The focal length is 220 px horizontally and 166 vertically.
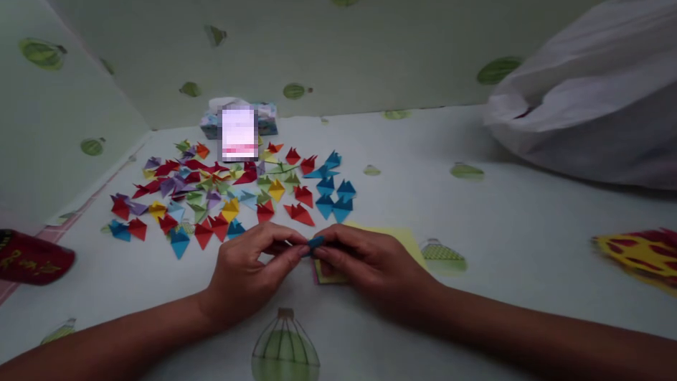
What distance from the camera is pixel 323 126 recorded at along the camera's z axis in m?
0.524

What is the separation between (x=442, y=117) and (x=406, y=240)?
0.397m

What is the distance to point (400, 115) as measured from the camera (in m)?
0.568

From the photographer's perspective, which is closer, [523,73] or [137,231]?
[137,231]

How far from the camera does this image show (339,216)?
34.5cm

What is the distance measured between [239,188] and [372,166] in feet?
0.789

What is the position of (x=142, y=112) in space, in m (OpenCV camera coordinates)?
(-0.504, -0.276, 0.446)

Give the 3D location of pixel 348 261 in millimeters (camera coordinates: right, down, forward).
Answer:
(6, 88, 232)

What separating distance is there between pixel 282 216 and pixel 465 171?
0.304 m

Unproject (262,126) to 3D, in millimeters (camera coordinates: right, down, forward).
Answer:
(-159, -186, 455)

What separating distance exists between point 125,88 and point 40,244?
0.510 meters

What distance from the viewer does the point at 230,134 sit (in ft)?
1.429

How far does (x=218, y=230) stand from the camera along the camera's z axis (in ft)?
0.982

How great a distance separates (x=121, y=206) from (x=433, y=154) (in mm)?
568

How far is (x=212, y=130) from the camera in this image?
1.466 feet

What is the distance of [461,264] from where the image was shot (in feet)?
1.046

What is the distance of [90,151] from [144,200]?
0.208 meters

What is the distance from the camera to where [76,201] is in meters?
0.298

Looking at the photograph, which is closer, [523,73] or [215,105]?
[523,73]

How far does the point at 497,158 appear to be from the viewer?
0.464m

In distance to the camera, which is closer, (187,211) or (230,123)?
(187,211)
